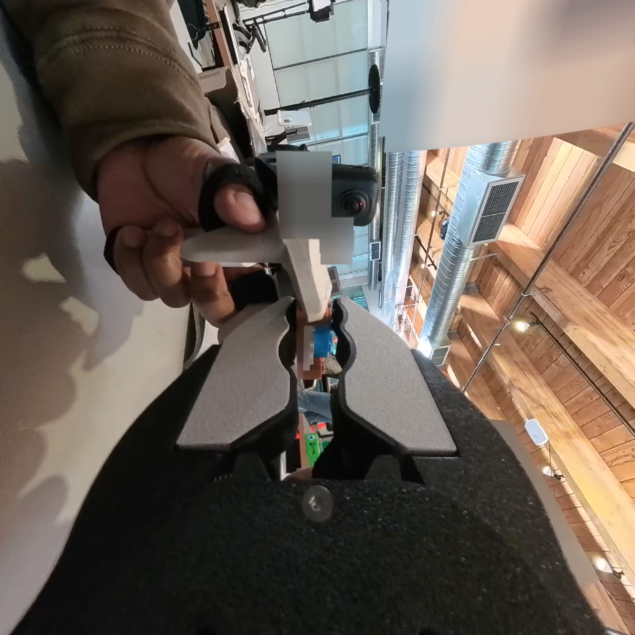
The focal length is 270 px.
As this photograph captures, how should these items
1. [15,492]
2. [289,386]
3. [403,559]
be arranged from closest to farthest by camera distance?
[403,559] < [289,386] < [15,492]

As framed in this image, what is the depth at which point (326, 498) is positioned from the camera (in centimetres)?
5.2

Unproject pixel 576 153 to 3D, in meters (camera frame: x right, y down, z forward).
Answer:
(2.325, -1.469, 2.393)

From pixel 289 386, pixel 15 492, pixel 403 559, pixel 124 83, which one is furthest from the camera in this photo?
pixel 124 83

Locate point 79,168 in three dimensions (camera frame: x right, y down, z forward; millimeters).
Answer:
(-146, -92, 164)

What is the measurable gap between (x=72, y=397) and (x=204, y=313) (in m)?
0.087

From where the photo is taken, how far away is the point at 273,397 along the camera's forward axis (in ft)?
0.247

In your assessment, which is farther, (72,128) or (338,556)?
(72,128)

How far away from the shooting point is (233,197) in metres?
0.116

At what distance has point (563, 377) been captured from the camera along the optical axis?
9.758 feet

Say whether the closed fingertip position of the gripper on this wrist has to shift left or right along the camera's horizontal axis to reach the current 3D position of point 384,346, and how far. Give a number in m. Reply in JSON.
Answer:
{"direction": "right", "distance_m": 0.024}

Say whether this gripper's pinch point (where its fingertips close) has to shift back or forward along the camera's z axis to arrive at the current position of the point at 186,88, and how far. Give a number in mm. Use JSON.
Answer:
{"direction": "forward", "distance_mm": 21}

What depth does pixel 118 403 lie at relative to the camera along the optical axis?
184 mm

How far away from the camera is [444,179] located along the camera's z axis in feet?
14.146

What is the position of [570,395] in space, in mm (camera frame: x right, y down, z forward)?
(2792, 864, 2942)

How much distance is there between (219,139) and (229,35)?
1438 mm

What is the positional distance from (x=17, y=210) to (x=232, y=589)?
20.5 cm

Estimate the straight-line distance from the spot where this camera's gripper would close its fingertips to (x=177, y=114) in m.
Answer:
0.142

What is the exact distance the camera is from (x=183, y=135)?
0.532ft

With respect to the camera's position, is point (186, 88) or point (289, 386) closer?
point (289, 386)

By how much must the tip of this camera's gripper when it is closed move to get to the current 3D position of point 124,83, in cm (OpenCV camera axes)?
(-11.0, -12.5, 0.7)

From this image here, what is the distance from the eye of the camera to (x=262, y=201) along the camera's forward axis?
126 millimetres

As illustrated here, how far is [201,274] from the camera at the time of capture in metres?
0.155

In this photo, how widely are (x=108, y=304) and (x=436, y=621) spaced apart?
0.761 feet

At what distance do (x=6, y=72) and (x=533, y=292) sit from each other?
345.1 cm

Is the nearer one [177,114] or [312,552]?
[312,552]

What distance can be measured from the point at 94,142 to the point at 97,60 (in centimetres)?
4.2
